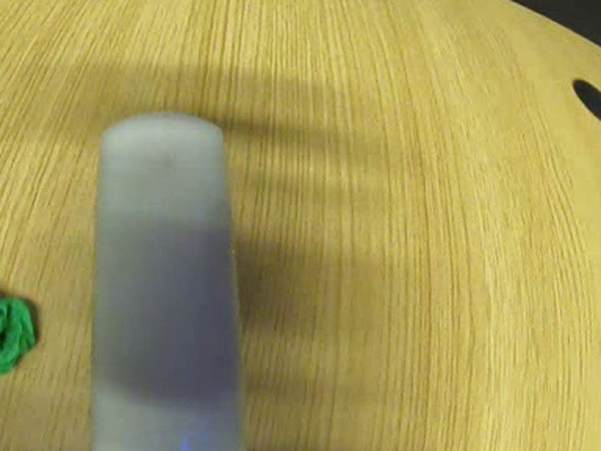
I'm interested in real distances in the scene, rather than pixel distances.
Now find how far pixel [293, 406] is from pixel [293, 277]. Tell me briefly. Around 0.054 metres, point to point.
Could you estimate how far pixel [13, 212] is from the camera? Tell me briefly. It's about 0.168 metres away.
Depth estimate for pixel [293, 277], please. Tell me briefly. It's 0.189 metres away.
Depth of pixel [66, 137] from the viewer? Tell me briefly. Pixel [66, 137] sits about 0.191 metres away.
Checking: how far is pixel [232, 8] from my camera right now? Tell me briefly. That's 0.265 metres.
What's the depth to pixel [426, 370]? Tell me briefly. It's about 0.186 metres away.
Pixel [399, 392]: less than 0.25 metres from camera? Yes.
